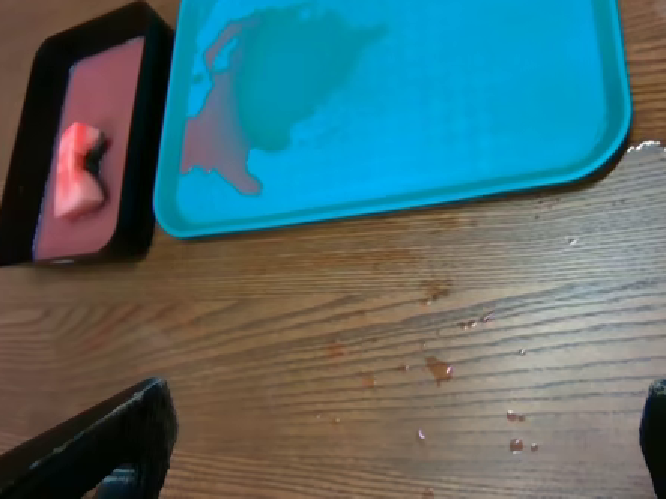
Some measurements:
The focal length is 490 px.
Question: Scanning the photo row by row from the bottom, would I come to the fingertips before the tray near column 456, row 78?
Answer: Yes.

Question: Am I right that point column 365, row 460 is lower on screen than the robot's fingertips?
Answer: Yes.

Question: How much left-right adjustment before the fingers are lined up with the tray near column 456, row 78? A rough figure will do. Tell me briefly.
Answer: Looks like 0.04 m to the right.

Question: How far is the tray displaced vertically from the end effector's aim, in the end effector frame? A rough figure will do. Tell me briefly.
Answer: Nudge it 0.02 m up.

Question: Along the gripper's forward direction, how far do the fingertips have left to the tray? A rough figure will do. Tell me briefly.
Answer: Roughly 0.31 m ahead of the tips.

